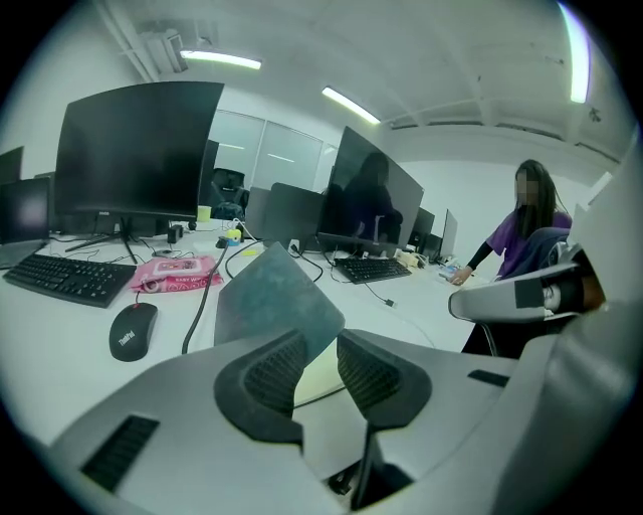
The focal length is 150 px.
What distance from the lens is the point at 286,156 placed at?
9.224ft

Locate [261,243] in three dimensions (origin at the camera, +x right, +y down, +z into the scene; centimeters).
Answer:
(-22.2, -3.7, 55.3)

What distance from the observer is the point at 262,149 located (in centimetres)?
254.8

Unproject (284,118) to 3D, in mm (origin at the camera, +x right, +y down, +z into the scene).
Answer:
(-736, -2796, 2486)

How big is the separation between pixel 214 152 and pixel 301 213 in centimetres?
69.8

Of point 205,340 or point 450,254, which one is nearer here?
point 205,340

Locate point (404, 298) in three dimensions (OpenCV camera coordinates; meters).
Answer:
(0.268, 0.143, 0.442)

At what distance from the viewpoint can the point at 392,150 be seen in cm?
364.1

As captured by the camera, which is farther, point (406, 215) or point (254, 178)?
point (254, 178)

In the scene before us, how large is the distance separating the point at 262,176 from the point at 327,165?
1.508 metres

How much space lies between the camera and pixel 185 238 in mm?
474

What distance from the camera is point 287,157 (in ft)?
9.278

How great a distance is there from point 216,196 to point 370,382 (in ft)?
5.328

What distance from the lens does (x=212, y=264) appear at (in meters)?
0.301

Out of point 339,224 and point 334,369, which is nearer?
point 334,369

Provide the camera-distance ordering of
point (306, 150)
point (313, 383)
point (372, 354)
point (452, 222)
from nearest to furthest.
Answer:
point (372, 354) → point (313, 383) → point (452, 222) → point (306, 150)

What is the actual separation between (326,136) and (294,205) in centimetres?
354.4

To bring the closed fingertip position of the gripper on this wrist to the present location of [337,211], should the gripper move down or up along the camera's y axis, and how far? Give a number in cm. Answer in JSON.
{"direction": "up", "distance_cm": 19.5}

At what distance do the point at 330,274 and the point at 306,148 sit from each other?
134.64 inches

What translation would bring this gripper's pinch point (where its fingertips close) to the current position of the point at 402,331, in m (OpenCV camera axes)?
(0.165, 0.111, 0.170)

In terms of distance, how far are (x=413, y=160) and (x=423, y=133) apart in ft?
2.838

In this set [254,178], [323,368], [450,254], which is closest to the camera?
[323,368]

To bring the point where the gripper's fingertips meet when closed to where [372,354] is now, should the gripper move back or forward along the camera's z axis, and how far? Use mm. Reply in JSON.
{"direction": "back", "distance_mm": 34}

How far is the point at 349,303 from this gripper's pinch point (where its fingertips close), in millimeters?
256

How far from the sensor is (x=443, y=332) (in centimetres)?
28.9

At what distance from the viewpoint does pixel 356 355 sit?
0.088 meters

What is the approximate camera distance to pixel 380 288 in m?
0.481
